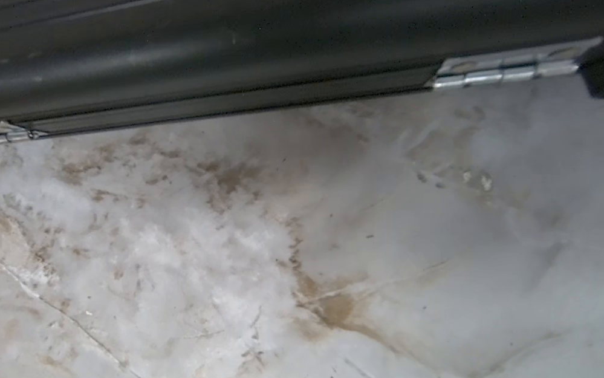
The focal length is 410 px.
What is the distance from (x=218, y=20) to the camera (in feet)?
0.319

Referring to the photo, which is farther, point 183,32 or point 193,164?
point 193,164

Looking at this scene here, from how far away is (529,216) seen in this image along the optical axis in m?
0.153

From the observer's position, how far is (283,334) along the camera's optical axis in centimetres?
15.5

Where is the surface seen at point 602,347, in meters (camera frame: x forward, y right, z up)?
(0.151, 0.094, -0.049)

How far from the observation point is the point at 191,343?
0.156 meters

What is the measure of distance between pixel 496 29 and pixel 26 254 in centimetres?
18.2

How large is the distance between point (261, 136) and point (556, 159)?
95 millimetres

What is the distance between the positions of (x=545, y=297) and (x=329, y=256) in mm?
70

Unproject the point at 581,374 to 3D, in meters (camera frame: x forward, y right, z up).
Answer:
(0.151, 0.089, -0.058)

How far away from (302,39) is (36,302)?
15.3cm

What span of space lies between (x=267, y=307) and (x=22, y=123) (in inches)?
4.20

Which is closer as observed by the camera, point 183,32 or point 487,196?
point 183,32

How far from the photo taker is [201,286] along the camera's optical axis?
0.157 metres

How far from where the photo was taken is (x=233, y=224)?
0.514 feet

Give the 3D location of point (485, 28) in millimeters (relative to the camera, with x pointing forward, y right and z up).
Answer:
(104, 37, 31)

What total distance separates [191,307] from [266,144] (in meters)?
0.067

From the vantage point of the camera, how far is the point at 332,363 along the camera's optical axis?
0.154 metres

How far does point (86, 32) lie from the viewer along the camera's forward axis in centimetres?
9.8

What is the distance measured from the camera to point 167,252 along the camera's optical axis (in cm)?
15.8
